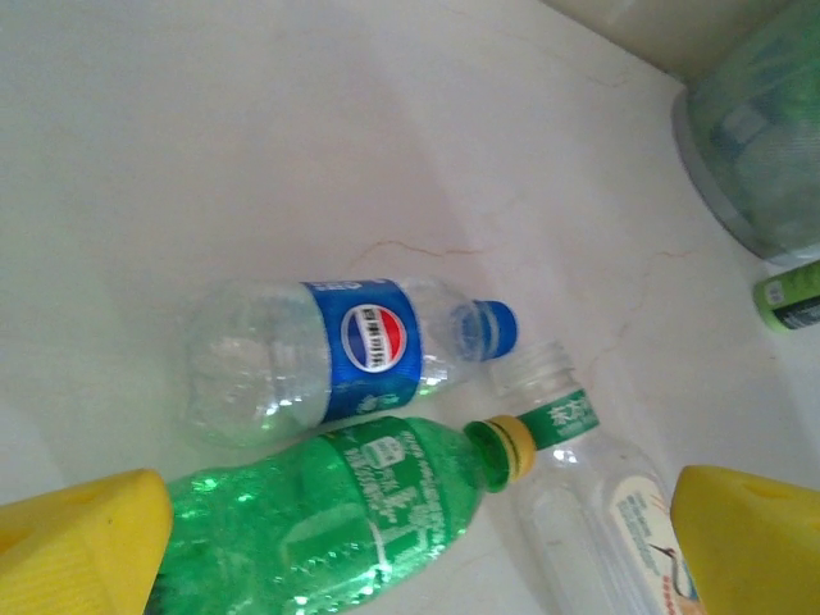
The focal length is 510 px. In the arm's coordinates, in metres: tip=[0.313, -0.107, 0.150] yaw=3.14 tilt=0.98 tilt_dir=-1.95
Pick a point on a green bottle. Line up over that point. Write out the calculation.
Green bottle: at (309, 531)
Where the gripper would land: (296, 512)
Offset right in the image ≈ 0.004 m
Offset up in the image ≈ -0.005 m
Image right, in the arm's axes = (cos(yaw), sin(yaw)) = (cos(3.14), sin(3.14)) = (-1.000, 0.002)
Image up, in the arm's axes = (-sin(yaw), cos(yaw)) = (-0.002, -1.000)
Move = offset right × image right + offset up × image up = 0.004 × (-1.000, 0.002) + (-0.005) × (-0.002, -1.000) = (-0.004, 0.005) m
Goal = tip + move = (0.313, -0.107) + (-0.004, 0.005) = (0.309, -0.102) m
Length of the move = √((-0.004)² + 0.005²) = 0.006 m
Lined up before the move (within 0.02 m)? 0.006 < 0.02, so yes
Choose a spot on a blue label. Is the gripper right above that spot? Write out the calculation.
Blue label: at (372, 326)
Where the gripper would land: (296, 512)
Offset right in the image ≈ 0.023 m
Offset up in the image ≈ 0.067 m
Image right, in the arm's axes = (cos(yaw), sin(yaw)) = (cos(3.14), sin(3.14)) = (-1.000, 0.002)
Image up, in the arm's axes = (-sin(yaw), cos(yaw)) = (-0.002, -1.000)
Move = offset right × image right + offset up × image up = 0.023 × (-1.000, 0.002) + 0.067 × (-0.002, -1.000) = (-0.023, -0.067) m
Goal = tip + move = (0.313, -0.107) + (-0.023, -0.067) = (0.290, -0.174) m
Length of the move = √((-0.023)² + (-0.067)²) = 0.071 m
Lined up (within 0.02 m)? 0.071 ≥ 0.02, so no
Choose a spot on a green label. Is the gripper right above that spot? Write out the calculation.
Green label: at (382, 451)
Where the gripper would land: (296, 512)
Offset right in the image ≈ 0.029 m
Offset up in the image ≈ 0.021 m
Image right, in the arm's axes = (cos(yaw), sin(yaw)) = (cos(3.14), sin(3.14)) = (-1.000, 0.002)
Image up, in the arm's axes = (-sin(yaw), cos(yaw)) = (-0.002, -1.000)
Move = offset right × image right + offset up × image up = 0.029 × (-1.000, 0.002) + 0.021 × (-0.002, -1.000) = (-0.029, -0.021) m
Goal = tip + move = (0.313, -0.107) + (-0.029, -0.021) = (0.284, -0.128) m
Length of the move = √((-0.029)² + (-0.021)²) = 0.036 m
Lined up (within 0.02 m)? 0.036 ≥ 0.02, so no
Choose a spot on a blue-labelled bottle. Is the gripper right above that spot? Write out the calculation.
Blue-labelled bottle: at (288, 358)
Where the gripper would land: (296, 512)
Offset right in the image ≈ -0.007 m
Offset up in the image ≈ 0.050 m
Image right, in the arm's axes = (cos(yaw), sin(yaw)) = (cos(3.14), sin(3.14)) = (-1.000, 0.002)
Image up, in the arm's axes = (-sin(yaw), cos(yaw)) = (-0.002, -1.000)
Move = offset right × image right + offset up × image up = -0.007 × (-1.000, 0.002) + 0.050 × (-0.002, -1.000) = (0.007, -0.050) m
Goal = tip + move = (0.313, -0.107) + (0.007, -0.050) = (0.320, -0.157) m
Length of the move = √(0.007² + (-0.050)²) = 0.050 m
Lined up (within 0.02 m)? 0.050 ≥ 0.02, so no
